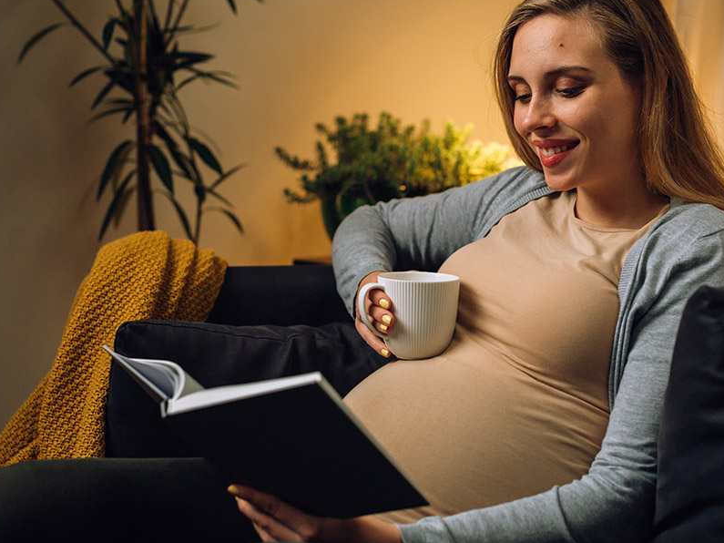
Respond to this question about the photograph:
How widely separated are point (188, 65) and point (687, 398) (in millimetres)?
1655

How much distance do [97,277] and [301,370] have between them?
14.6 inches

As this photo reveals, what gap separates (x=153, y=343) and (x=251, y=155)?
1412 millimetres

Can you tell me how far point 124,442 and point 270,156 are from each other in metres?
1.51

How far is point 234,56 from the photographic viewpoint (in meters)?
2.31

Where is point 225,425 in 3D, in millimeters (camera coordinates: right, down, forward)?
(-107, 122, 560)

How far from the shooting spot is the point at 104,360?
1.10 metres

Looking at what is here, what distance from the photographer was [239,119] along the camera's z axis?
7.70ft

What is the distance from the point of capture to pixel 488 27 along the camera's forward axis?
8.90 feet

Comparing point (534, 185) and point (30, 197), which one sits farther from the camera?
point (30, 197)

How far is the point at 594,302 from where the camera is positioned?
868 mm

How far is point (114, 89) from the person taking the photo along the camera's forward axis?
7.15ft

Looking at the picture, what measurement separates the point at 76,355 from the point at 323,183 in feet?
2.90

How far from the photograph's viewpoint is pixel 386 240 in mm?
1279

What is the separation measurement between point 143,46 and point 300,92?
660 mm

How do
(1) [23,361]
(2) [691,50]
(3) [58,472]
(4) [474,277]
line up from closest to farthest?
(3) [58,472]
(4) [474,277]
(2) [691,50]
(1) [23,361]

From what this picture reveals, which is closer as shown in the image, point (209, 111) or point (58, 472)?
point (58, 472)

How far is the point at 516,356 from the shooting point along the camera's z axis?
899 mm

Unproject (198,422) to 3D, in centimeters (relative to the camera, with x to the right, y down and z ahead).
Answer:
(-13, 12, 56)

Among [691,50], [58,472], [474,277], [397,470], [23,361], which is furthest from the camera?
[23,361]

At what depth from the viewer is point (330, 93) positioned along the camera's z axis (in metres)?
2.48

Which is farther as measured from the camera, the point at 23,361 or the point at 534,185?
the point at 23,361

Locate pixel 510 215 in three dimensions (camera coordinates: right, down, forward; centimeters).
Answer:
(24, -9, 112)
